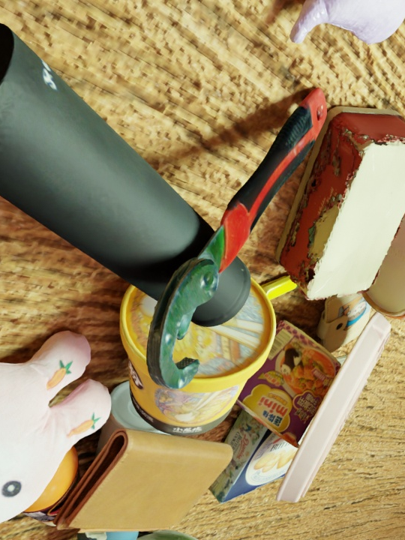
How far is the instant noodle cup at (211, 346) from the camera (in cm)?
56.5
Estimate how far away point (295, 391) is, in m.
0.675
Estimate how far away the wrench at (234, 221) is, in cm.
47.2
